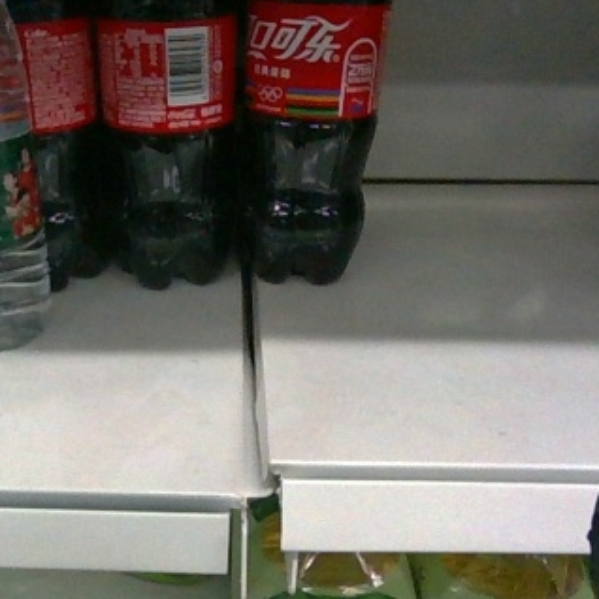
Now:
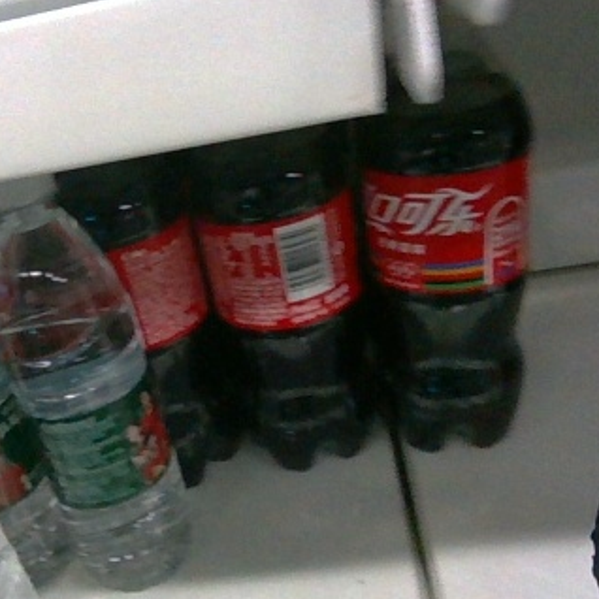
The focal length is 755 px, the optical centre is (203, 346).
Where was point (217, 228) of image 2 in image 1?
[114, 25]
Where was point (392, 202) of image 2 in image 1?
[270, 28]
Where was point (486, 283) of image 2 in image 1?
[339, 114]
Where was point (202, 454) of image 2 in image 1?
[69, 264]
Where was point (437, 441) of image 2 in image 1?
[281, 274]
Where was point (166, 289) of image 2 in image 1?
[60, 77]
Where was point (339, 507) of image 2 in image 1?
[187, 315]
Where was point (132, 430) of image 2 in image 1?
[9, 179]
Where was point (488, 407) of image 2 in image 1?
[327, 242]
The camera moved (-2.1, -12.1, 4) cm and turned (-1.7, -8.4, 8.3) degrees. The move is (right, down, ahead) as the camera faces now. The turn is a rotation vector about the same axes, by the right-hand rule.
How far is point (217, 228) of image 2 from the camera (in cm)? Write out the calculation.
Same point in image 1: (114, 25)
Lens distortion: small
Corrected for the turn = (114, 25) rotated by (1.7, 8.4, -8.3) degrees = (177, 10)
Disparity in y = 10 - 228 = -218 px
Pixels from centre = 10 - 346 = -336 px
Depth = (focal length * move down - pixels from centre * move ahead) / disparity = (755 * (-12.1) - (-336) * 4) / (-218) = (-9135.5 - (-1344)) / (-218) = -7791.5 / (-218) = 35.7 cm
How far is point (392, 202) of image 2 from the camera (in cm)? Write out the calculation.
Same point in image 1: (270, 28)
Lens distortion: small
Corrected for the turn = (270, 28) rotated by (1.7, 8.4, -8.3) degrees = (335, -20)
Disparity in y = -20 - 202 = -222 px
Pixels from centre = -20 - 346 = -366 px
Depth = (focal length * move down - pixels from centre * move ahead) / disparity = (755 * (-12.1) - (-366) * 4) / (-222) = (-9135.5 - (-1464)) / (-222) = -7671.5 / (-222) = 34.6 cm
